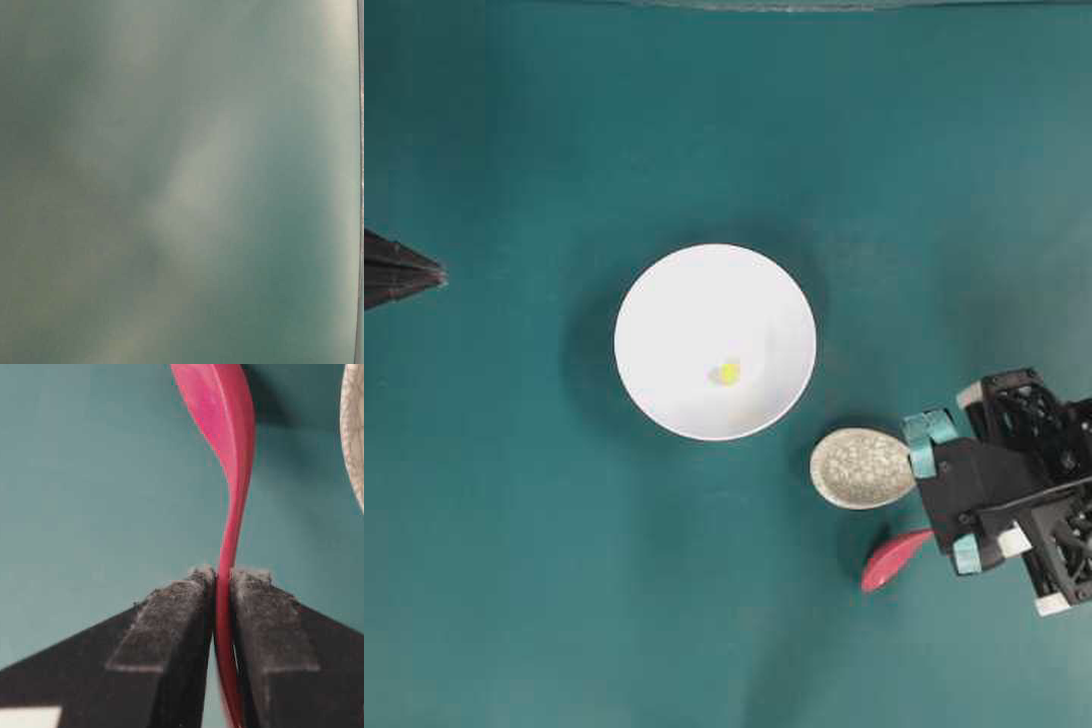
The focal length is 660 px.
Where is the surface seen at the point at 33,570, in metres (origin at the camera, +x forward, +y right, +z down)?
(0.250, -0.055, 0.009)

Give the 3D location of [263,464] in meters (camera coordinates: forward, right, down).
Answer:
(0.227, 0.028, -0.028)

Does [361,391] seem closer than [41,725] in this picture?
No

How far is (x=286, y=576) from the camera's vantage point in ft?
0.766

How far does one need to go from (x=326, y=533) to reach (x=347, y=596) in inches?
0.94

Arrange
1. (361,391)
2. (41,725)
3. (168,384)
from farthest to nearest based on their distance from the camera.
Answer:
(168,384) > (361,391) > (41,725)

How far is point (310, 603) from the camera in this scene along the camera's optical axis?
0.767 ft

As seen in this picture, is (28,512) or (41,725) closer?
(41,725)

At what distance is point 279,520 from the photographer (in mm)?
230

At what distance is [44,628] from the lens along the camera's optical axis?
0.254 m

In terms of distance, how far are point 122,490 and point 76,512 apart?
0.019m

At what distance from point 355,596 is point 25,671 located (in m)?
0.161

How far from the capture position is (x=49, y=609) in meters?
0.252

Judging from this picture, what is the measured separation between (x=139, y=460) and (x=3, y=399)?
0.173ft

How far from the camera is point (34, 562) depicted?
249 millimetres

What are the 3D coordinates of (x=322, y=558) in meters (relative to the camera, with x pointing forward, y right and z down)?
(0.230, 0.050, 0.004)

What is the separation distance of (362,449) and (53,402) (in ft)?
0.355

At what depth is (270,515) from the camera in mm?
230

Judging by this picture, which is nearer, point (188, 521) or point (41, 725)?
point (41, 725)

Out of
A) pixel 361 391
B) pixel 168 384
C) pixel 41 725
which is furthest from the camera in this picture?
pixel 168 384

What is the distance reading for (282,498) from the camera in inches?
8.99

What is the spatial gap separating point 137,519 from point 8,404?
6.1cm

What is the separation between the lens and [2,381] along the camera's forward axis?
0.780 ft
